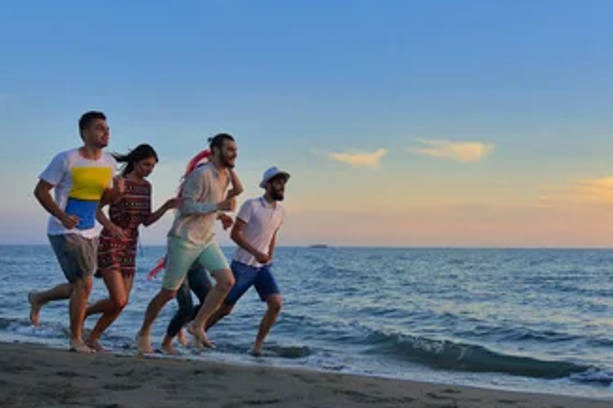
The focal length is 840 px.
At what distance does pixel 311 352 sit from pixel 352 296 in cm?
1203

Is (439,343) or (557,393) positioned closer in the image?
(557,393)

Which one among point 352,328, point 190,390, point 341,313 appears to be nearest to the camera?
point 190,390

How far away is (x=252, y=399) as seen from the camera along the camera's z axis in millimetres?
4751

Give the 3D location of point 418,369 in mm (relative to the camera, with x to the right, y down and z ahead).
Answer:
(1227, 1812, 9133)

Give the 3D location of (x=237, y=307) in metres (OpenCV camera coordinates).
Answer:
(-1.43, 2.16, 17.59)

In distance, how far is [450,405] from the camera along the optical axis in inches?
197

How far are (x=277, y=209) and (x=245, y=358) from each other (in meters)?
1.61

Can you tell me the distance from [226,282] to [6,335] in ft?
16.3

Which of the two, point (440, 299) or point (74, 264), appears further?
point (440, 299)

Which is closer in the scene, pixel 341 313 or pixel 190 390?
pixel 190 390

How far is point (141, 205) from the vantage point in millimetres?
7851

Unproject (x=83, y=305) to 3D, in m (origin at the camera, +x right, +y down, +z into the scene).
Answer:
(-1.90, 0.87, 7.28)

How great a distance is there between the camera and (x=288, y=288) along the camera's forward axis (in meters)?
27.2

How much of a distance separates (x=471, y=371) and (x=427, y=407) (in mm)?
4455

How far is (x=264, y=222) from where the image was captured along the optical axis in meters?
8.35

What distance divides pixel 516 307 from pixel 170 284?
1240cm

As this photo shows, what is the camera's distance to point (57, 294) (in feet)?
27.5

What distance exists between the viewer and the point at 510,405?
5182mm

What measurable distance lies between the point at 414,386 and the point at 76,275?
9.44ft

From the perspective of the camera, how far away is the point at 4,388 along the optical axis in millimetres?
4798

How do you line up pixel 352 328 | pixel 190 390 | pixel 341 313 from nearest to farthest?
pixel 190 390, pixel 352 328, pixel 341 313

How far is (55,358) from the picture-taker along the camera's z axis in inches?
254
